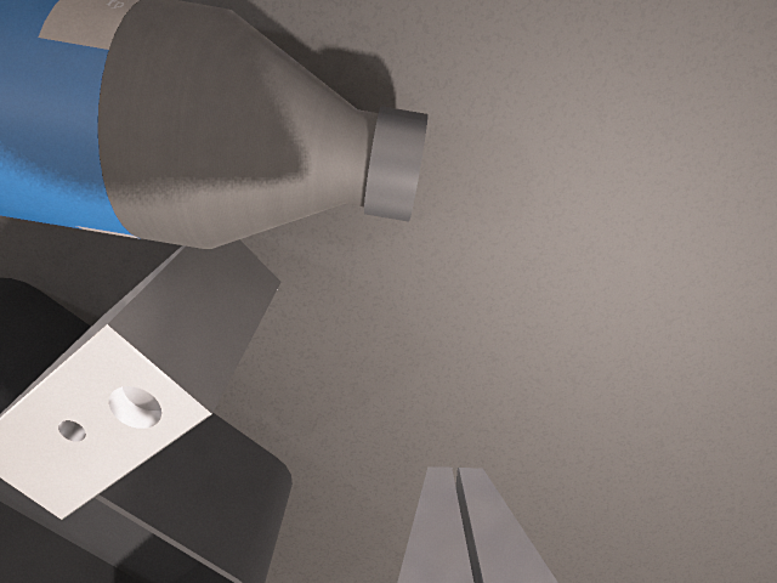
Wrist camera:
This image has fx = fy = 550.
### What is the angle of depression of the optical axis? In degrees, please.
62°

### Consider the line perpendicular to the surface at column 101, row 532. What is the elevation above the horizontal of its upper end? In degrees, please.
90°

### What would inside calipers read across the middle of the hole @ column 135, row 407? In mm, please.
14 millimetres

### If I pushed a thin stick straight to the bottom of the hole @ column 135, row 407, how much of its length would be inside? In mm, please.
7 millimetres

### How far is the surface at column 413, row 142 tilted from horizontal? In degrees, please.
40°

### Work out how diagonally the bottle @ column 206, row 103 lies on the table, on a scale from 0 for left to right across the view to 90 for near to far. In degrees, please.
9°

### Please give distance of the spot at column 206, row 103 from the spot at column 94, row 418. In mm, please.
87 millimetres

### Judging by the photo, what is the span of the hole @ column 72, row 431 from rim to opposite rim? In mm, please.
7 millimetres

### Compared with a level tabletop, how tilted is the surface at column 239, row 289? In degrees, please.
90°

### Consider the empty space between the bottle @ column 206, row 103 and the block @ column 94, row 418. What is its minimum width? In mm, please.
6 millimetres

